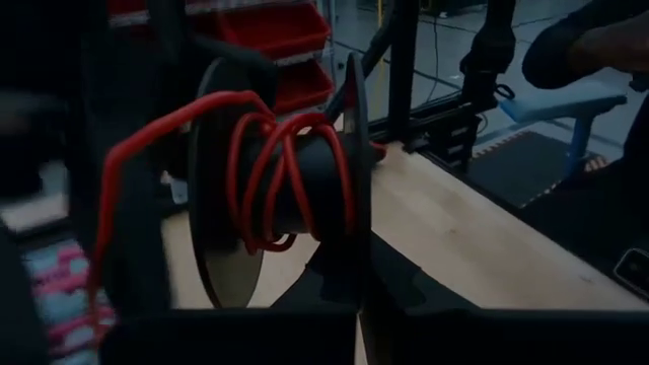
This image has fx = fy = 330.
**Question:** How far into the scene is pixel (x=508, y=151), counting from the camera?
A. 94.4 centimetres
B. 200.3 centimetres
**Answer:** B

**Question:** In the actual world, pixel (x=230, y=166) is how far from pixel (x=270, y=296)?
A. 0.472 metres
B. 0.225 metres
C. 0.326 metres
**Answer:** C

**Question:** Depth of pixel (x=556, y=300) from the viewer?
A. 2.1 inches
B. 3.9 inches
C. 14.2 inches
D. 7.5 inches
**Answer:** C

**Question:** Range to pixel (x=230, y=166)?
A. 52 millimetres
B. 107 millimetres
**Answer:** B

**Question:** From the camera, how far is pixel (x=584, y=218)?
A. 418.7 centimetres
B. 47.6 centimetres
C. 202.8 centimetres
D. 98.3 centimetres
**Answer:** B

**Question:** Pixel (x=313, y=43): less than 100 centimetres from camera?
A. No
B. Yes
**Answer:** A

